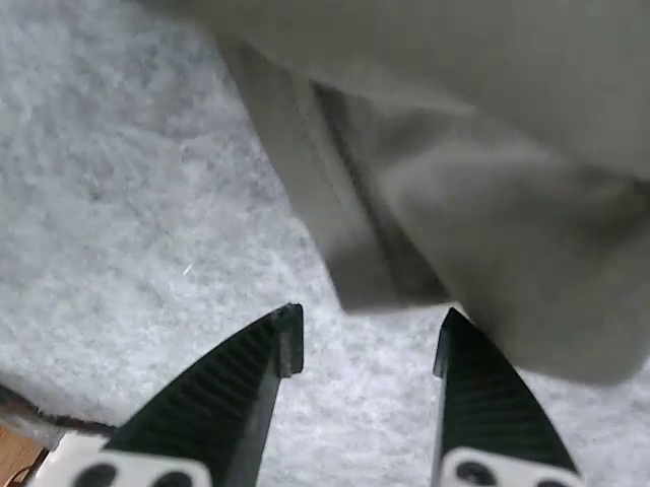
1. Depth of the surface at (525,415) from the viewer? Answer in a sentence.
Relative to the camera, the surface at (525,415) sits at a depth of 3.5 inches.
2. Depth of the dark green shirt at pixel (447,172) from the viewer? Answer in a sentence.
Relative to the camera, the dark green shirt at pixel (447,172) sits at a depth of 4.0 inches.
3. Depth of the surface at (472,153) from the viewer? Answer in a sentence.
Relative to the camera, the surface at (472,153) sits at a depth of 3.8 inches.
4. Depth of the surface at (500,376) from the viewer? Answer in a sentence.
Relative to the camera, the surface at (500,376) sits at a depth of 3.9 inches.
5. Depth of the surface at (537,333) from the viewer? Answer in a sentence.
Relative to the camera, the surface at (537,333) sits at a depth of 4.7 inches.
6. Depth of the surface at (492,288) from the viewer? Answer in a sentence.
Relative to the camera, the surface at (492,288) sits at a depth of 4.6 inches.
